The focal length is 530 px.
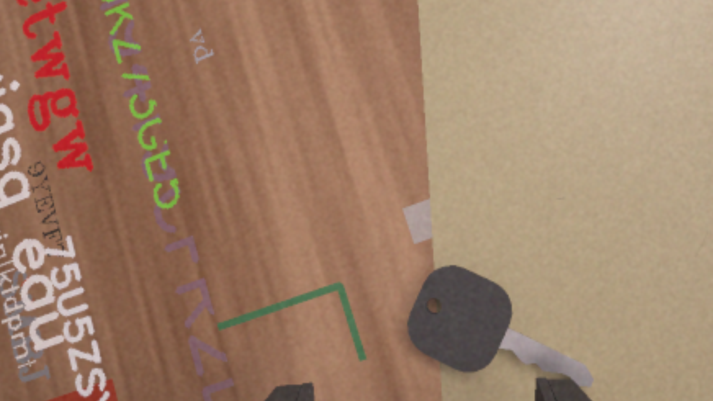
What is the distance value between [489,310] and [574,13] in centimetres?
7.8

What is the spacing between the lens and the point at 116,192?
0.16 m

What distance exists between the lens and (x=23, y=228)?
0.553 feet

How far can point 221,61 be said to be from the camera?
0.16 meters

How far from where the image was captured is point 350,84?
0.15 metres

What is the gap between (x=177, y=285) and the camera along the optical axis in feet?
0.50

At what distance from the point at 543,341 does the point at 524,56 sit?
7.2 centimetres

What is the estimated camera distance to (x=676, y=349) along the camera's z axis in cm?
11.7

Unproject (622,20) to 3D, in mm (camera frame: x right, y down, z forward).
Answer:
(67, -45, 128)

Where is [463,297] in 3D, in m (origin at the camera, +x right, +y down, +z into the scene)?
(0.027, 0.024, 0.128)

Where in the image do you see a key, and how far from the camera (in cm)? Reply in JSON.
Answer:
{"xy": [478, 326], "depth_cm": 12.7}

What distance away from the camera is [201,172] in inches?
6.10

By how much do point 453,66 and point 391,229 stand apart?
46 mm

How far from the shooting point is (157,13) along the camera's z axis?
16.4 cm
